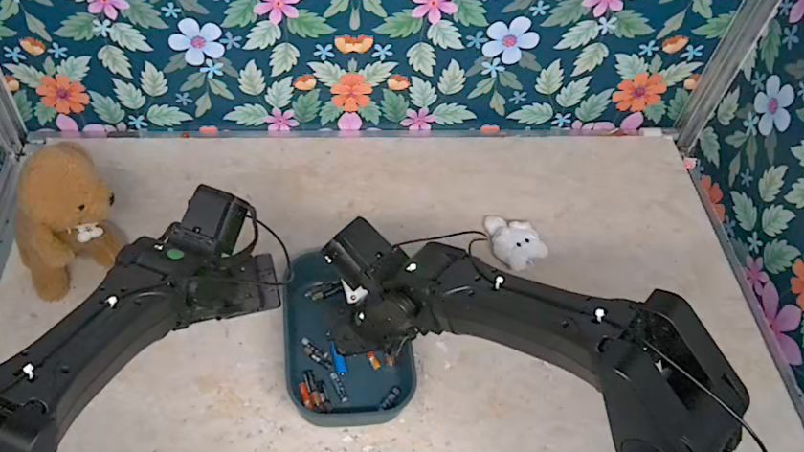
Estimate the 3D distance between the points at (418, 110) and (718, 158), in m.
0.510
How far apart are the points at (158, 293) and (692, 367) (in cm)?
42.1
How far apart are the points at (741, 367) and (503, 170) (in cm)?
44.8
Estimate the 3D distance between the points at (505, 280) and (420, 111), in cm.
66.4
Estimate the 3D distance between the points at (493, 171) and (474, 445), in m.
0.481
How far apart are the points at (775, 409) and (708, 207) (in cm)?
38.7
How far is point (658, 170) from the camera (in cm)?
118.7
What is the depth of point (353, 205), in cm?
113.8
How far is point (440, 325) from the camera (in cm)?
66.5
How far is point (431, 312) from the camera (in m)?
0.659
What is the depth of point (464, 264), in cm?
66.6
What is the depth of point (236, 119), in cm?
124.6
